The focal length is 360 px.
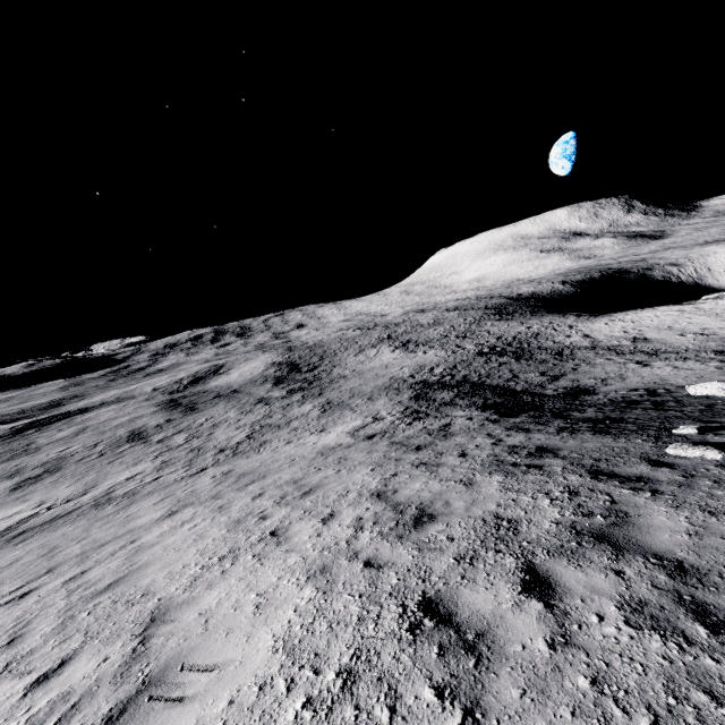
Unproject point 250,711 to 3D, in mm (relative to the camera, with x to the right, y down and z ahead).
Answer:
(-904, 2830, 2936)

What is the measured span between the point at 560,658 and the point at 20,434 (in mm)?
63140

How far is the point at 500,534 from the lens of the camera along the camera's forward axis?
4.68 m

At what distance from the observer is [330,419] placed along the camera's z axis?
2411 cm

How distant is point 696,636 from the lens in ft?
8.65

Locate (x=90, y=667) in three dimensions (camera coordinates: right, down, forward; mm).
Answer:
(-3235, 3625, 4305)

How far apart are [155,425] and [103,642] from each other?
35.4 metres

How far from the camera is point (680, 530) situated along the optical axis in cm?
394

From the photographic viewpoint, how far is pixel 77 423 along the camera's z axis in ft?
150

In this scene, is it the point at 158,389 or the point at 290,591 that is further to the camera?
the point at 158,389

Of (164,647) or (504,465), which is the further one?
(504,465)

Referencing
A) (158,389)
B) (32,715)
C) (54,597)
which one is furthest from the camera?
(158,389)

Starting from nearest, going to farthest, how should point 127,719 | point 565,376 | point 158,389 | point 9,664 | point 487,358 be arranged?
point 127,719
point 9,664
point 565,376
point 487,358
point 158,389

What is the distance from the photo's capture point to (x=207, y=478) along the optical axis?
15.3 meters

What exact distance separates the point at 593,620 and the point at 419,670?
1477mm

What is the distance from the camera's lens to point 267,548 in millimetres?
6141

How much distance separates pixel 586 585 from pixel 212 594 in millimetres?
4729

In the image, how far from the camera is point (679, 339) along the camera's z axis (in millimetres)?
30500

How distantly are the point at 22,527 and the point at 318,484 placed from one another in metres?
15.0

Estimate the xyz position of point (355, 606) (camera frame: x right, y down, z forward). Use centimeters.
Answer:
(-8, 260, 386)

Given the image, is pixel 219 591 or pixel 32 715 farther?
pixel 219 591

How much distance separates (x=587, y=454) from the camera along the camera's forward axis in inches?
289

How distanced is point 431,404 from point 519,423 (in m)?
9.84
